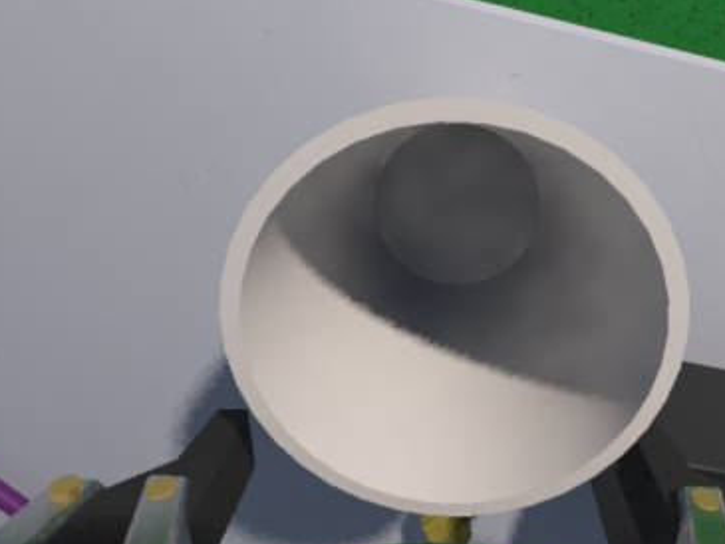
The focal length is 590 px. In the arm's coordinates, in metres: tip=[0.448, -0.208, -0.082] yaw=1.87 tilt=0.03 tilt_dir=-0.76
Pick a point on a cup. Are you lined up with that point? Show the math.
Cup: at (453, 306)
Going straight down, the gripper lands at: (437, 434)
Error right in the picture ~ 0.002 m
Error up in the picture ~ 0.010 m
Picture right, in the arm's axes = (cos(yaw), sin(yaw)) = (cos(1.87), sin(1.87)) = (-0.295, 0.956)
Picture up, in the arm's axes = (-sin(yaw), cos(yaw)) = (-0.956, -0.295)
Move = error right * picture right + error up * picture up = 0.002 * (-0.295, 0.956) + 0.010 * (-0.956, -0.295) = (-0.010, -0.001) m
Goal = tip + move = (0.448, -0.208) + (-0.010, -0.001) = (0.438, -0.209) m
Distance to move = sqrt((-0.010)**2 + (-0.001)**2) = 0.010 m
Lined up (within 0.02 m)? 0.010 < 0.02, so yes
